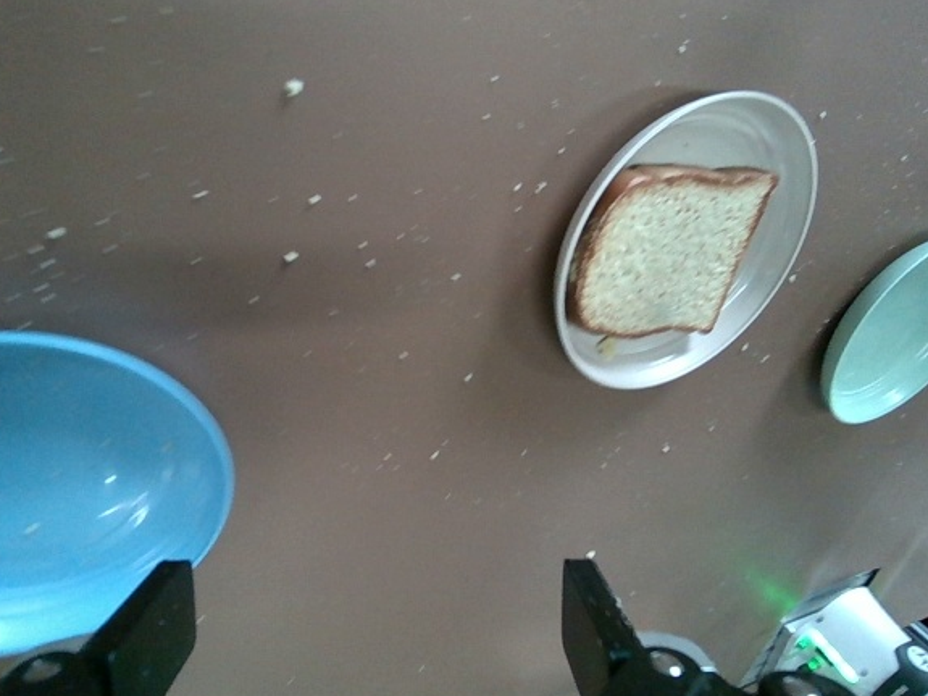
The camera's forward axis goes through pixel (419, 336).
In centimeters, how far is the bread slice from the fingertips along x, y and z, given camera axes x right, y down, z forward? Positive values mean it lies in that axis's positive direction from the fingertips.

16.1, -12.7, 21.0

